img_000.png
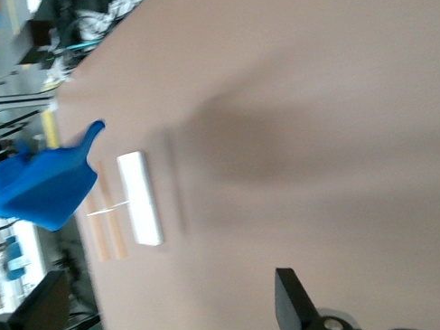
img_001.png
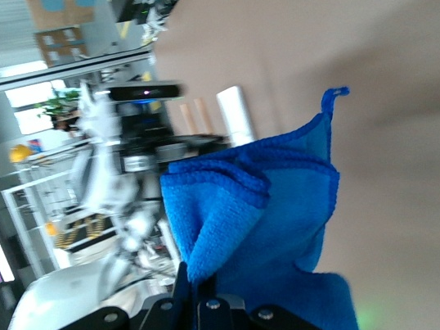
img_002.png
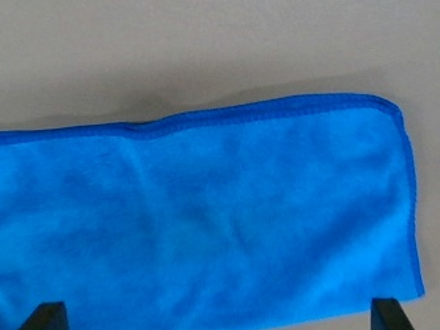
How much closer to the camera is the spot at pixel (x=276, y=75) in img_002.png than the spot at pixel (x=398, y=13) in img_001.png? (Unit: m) 0.123
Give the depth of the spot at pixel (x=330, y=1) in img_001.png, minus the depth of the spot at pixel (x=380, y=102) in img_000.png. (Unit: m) 0.090
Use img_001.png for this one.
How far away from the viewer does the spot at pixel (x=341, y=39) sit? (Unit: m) 0.522
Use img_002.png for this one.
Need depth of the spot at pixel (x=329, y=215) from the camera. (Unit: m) 0.324
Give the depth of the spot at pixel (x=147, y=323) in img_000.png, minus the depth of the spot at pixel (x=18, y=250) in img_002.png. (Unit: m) 0.692
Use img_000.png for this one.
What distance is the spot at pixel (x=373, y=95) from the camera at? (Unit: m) 0.430
